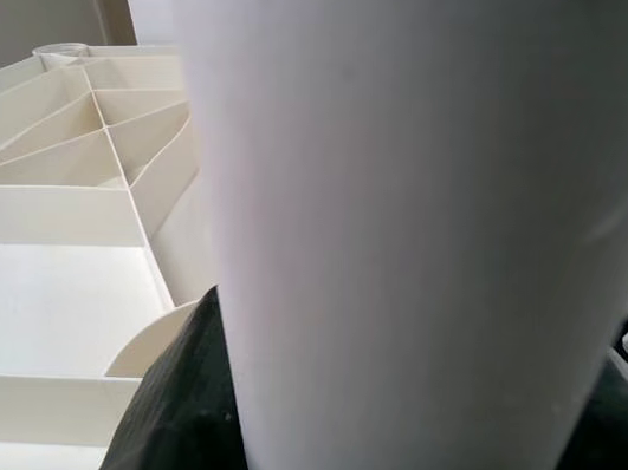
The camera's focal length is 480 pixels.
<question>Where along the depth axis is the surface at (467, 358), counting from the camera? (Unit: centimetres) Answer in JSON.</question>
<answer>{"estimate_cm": 5.3}</answer>
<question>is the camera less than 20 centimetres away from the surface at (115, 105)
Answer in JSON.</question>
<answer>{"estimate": false}</answer>
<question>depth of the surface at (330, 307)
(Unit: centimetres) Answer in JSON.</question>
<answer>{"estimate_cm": 5.3}</answer>
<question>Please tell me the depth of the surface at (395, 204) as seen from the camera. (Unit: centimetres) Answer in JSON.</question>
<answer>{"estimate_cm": 4.7}</answer>
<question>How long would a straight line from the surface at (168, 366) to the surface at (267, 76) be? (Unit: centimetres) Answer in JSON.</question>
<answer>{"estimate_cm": 3.9}</answer>
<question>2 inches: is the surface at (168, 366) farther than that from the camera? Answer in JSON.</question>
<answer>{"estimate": true}</answer>
